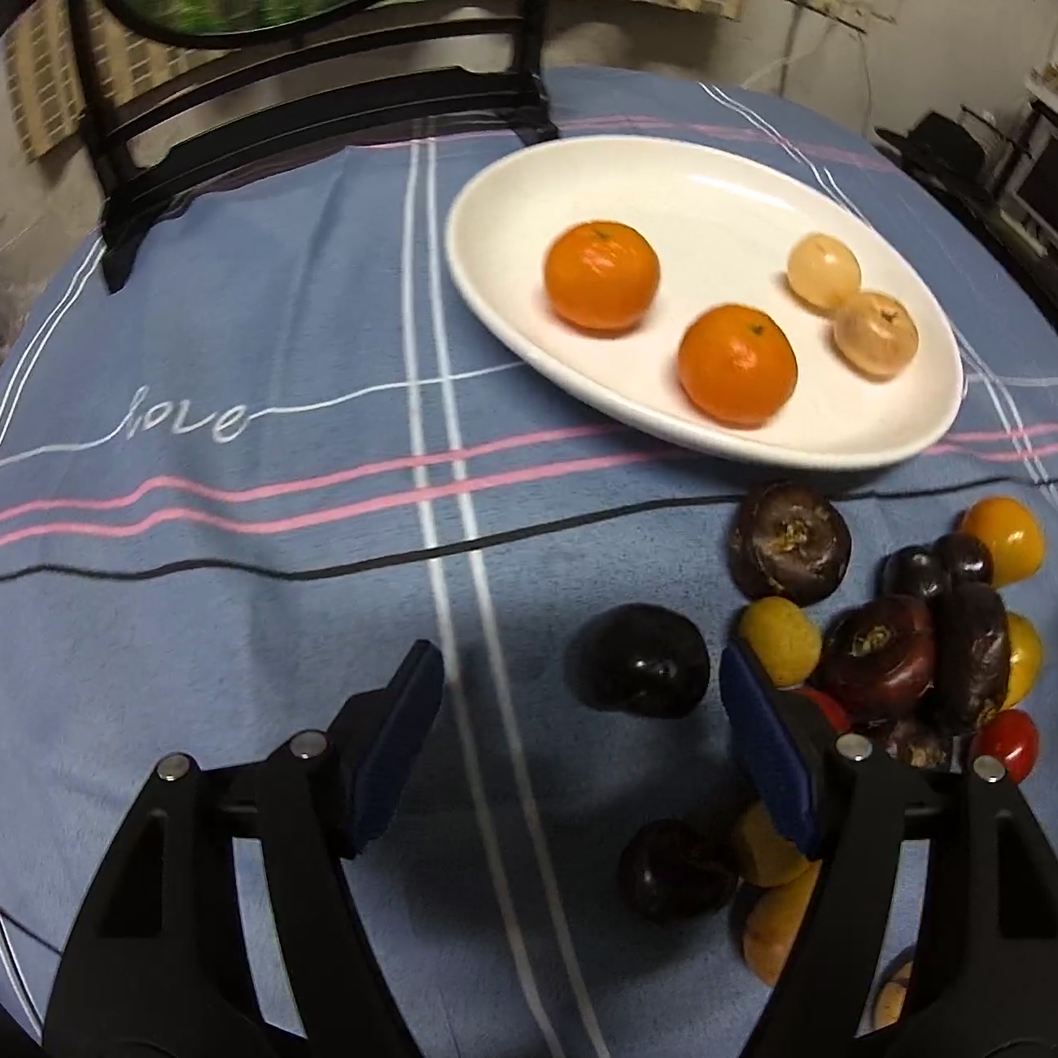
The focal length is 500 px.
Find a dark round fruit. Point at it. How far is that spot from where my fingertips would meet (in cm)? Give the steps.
Where the fingertips would meet: at (578, 647), depth ≈ 13.1 cm
Dark round fruit: at (645, 660), depth ≈ 12.5 cm
Forward = object depth - fingertip depth = 12.5 - 13.1 = -0.6 cm
Right of the fingertips ≈ 1.7 cm
Down from the fingertips ≈ 0.2 cm
Distance = √(forward² + right² + down²) = √((-0.6)² + 1.7² + 0.2²) = 1.8 cm
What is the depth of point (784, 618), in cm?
13.5
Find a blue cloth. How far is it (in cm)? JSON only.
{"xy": [214, 579], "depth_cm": 13.3}
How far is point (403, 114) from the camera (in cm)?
27.2
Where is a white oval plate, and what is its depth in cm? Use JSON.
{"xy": [743, 188], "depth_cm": 25.9}
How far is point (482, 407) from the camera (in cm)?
18.0
